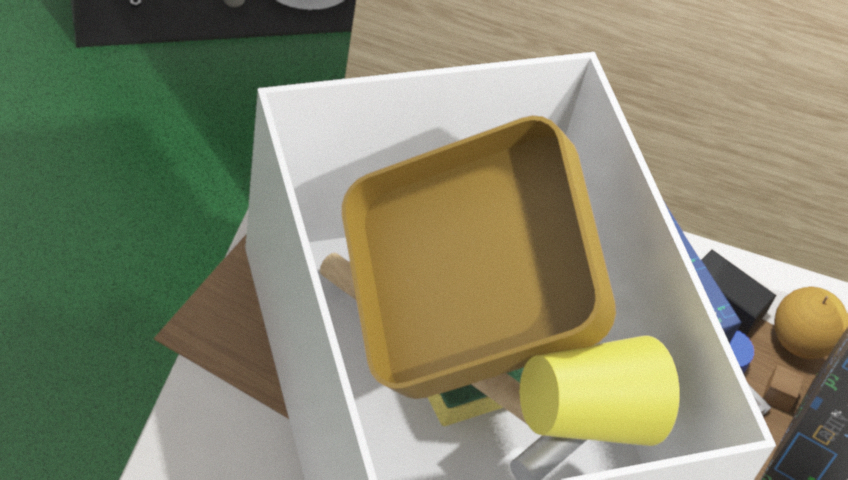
**Question:** Which one is less deep in the scene, the block near x=782, y=388 or the cup?
**Answer:** Should be the cup.

**Question:** Not the length, the width: how wide is the tray (metres)?
**Answer:** About 0.20 m.

**Question:** How long would the cup be if I held it up to a ruler (metres)?
**Answer:** I'd guess 0.12 m.

**Question:** To grasp the cup, what opening width is needed (metres)?
**Answer:** I'd estimate 0.07 m.

**Question:** Depth to the tray, please. Use metres.
**Answer:** Roughly 1.25 m.

